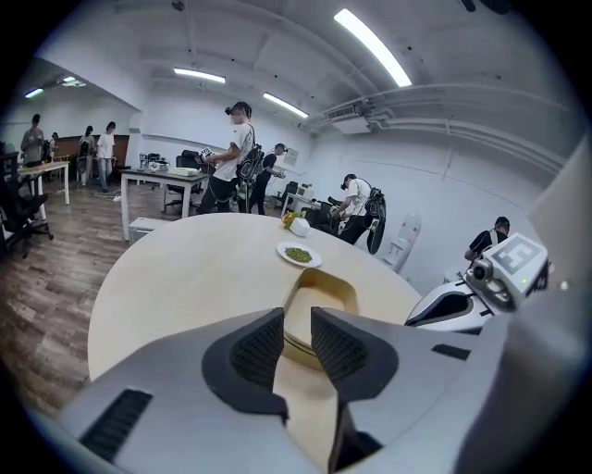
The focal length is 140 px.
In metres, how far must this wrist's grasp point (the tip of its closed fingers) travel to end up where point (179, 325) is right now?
0.183

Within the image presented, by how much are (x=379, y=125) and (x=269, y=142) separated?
3.261 m

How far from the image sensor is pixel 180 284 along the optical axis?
0.201 meters

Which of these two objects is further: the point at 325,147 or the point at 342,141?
the point at 325,147

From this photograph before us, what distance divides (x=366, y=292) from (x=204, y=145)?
499.8 cm

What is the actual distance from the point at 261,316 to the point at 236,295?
168mm

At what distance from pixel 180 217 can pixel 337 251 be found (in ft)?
8.436

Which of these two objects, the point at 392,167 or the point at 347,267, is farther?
the point at 392,167

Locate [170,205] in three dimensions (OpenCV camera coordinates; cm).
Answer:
(-242.1, -66.4, 213.7)

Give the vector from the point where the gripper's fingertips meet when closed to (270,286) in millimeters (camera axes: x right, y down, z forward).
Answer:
(-61, 48, 178)

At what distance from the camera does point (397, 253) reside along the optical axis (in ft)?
6.502

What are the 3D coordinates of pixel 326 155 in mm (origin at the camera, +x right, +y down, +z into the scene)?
(988, -2686, 4053)

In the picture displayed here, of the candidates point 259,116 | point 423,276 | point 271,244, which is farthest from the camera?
point 259,116

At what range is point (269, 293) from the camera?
26.9 cm

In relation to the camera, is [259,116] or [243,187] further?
[259,116]

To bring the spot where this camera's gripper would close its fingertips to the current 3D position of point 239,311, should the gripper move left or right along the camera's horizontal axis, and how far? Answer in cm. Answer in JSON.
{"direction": "left", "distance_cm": 10.1}

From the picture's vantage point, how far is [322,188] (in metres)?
3.974

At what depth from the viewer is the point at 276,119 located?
371.1 cm

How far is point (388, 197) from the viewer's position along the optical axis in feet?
7.758

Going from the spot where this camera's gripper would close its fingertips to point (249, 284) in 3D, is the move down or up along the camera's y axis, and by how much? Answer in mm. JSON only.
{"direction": "down", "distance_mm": 40}

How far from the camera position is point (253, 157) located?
1.373 metres

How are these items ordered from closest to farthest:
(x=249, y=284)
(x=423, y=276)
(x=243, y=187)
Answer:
(x=249, y=284), (x=243, y=187), (x=423, y=276)

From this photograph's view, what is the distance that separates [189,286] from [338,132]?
5.126m

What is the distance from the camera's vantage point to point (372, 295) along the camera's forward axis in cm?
37.4

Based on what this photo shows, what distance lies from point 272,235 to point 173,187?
2.574 m

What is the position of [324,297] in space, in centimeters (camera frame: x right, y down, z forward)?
(6.4, 12.9, 29.1)

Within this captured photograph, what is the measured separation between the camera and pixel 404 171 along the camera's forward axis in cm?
212.4
